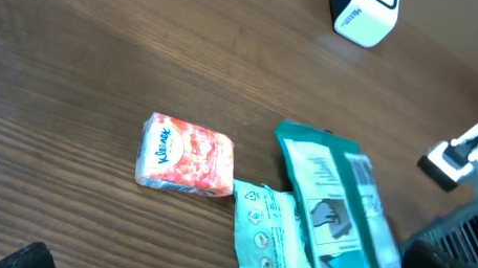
Prompt: To end up at the mint pack seen at x=267, y=254, should the package be nudged left or right?
Response: left

Prompt: Toward which side of the frame must the package be moved to get to the red tissue pack seen at x=186, y=155? Say left or right.
Response: left

Prompt: The red tissue pack seen at x=186, y=155 wider than 0.09 metres?
Response: No.

Prompt: For moving the red tissue pack seen at x=186, y=155 to the package, state the direction in the image: up or down.
Response: down

Prompt: quick one: in the image, would the mint pack seen at x=267, y=254 go down or up to get to the red tissue pack seen at x=186, y=155?
Response: up

